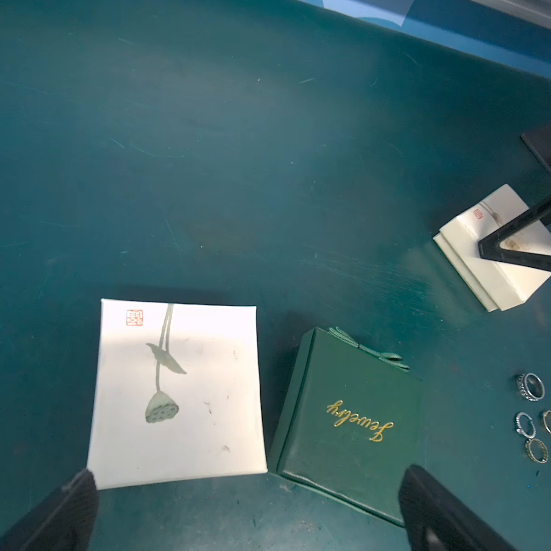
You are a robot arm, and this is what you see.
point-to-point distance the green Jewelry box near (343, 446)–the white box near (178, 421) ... 9.3 centimetres
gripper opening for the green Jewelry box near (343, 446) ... 8.4 centimetres
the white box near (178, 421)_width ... 8.2 centimetres
